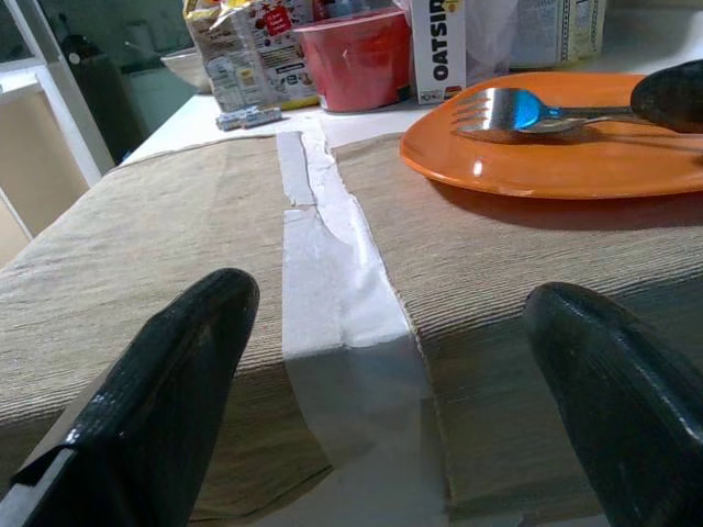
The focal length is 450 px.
how far is the point at (607, 309) from the point at (568, 254) in real life
No need to be exact. Answer: 101 mm
what depth is the point at (209, 242) at
No need to be exact. Answer: 232 mm
Estimate how far from the lens the point at (346, 365) is. No need to be exact. Answer: 148 mm
I want to know how far the point at (622, 361) is from the camera. No need to be exact. Answer: 67 mm
closer one? the point at (234, 245) / the point at (361, 469) Answer: the point at (361, 469)
What depth would a depth sensor at the camera report for the point at (607, 309)? No need to be exact. Answer: 77 mm
